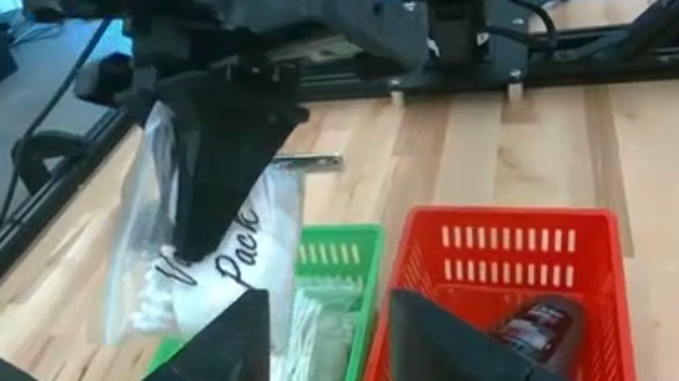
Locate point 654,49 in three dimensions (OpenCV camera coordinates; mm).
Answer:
(264, -118, 525)

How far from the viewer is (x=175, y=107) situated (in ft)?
0.742

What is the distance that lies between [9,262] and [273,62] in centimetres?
40.6

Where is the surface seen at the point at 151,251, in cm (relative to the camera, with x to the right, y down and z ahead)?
(-7.5, 2.4, 22.7)

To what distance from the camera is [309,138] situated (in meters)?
0.570

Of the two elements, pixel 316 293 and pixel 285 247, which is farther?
pixel 316 293

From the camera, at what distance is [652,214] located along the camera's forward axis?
408 mm

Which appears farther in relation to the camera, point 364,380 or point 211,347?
point 364,380

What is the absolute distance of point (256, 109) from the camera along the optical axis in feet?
0.762

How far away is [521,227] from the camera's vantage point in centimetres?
35.5

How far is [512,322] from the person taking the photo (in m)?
0.320

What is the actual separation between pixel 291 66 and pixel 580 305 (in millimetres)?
217

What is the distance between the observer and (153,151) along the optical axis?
0.233 metres

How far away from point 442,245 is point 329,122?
24.5 cm

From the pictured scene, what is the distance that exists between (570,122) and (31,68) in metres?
3.630

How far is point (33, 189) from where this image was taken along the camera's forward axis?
2.027 feet

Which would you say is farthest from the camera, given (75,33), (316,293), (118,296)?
(75,33)
